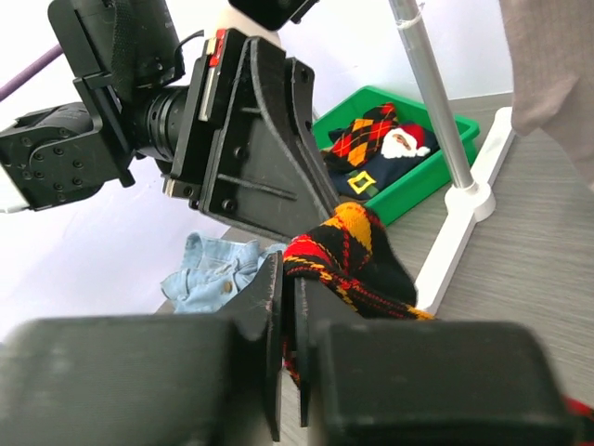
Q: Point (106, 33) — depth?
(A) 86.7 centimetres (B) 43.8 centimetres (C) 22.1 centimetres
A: (C)
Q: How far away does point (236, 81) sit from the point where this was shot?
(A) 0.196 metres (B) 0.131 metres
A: (A)
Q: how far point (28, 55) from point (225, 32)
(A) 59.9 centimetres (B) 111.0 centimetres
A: (A)
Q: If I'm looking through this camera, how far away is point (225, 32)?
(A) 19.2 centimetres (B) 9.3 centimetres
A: (A)
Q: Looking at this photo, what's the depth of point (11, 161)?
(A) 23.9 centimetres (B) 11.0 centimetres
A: (A)
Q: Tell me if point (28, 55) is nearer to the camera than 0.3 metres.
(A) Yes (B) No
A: (B)
